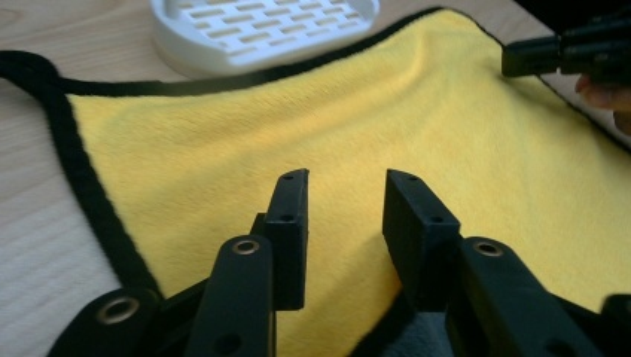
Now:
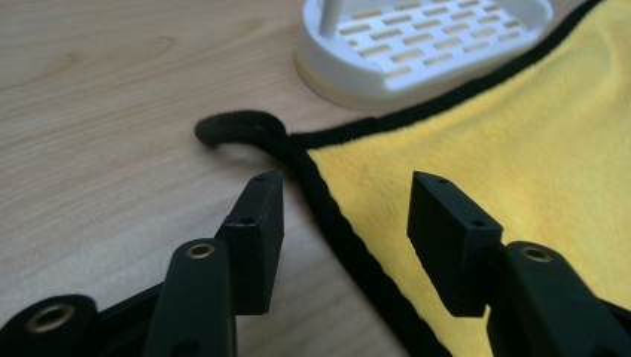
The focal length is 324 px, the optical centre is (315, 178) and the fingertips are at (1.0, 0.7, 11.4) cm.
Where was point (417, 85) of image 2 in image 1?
[261, 61]
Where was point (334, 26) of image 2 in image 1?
[178, 8]
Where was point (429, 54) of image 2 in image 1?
[275, 37]
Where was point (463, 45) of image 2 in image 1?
[307, 30]
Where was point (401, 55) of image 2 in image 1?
[250, 37]
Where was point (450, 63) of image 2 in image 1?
[293, 44]
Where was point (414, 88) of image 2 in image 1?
[258, 64]
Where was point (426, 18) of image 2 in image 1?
[277, 7]
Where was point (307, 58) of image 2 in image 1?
[158, 36]
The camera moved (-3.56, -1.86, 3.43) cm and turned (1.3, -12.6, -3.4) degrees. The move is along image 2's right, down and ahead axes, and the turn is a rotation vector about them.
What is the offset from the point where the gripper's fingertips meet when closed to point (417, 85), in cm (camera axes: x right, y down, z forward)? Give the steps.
Same point in image 1: (261, 61)
Lens distortion: small
With the camera's turn undone = (261, 61) rotated by (-1.3, 12.6, 3.4) degrees = (340, 70)
Parallax in x = 340 - 417 = -77 px
Pixels from centre = 340 - 315 = 25 px
Depth = (focal length * move right - pixels from centre * move ahead) / parallax = (324 * (-3.56) - 25 * 3.43) / (-77) = (-1153.44 - 85.75) / (-77) = -1239.19 / (-77) = 16.1 cm
Right of the camera = (x - centre x) * depth / focal length = (417 - 315) * 16.1 / 324 = 5.1 cm
Down from the camera = (y - centre y) * depth / focal length = (85 - 178) * 16.1 / 324 = -4.6 cm
Offset = (right, down, depth) - fingertips = (5.1, -4.6, 16.1) - (1.0, 0.7, 11.4) = (4.1, -5.3, 4.7) cm
Would the fingertips close on that exact spot? no
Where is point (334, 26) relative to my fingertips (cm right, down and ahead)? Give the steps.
Same point in image 1: (178, 8)
Lens distortion: small
With the camera's turn undone = (178, 8) rotated by (-1.3, 12.6, 3.4) degrees = (266, 22)
Parallax in x = 266 - 334 = -68 px
Pixels from centre = 266 - 315 = -49 px
Depth = (focal length * move right - pixels from centre * move ahead) / parallax = (324 * (-3.56) - (-49) * 3.43) / (-68) = (-1153.44 - (-168.07)) / (-68) = -985.37 / (-68) = 14.5 cm
Right of the camera = (x - centre x) * depth / focal length = (334 - 315) * 14.5 / 324 = 0.9 cm
Down from the camera = (y - centre y) * depth / focal length = (26 - 178) * 14.5 / 324 = -6.8 cm
Offset = (right, down, depth) - fingertips = (0.9, -6.8, 14.5) - (1.0, 0.7, 11.4) = (-0.1, -7.5, 3.1) cm
Would the fingertips close on that exact spot? no
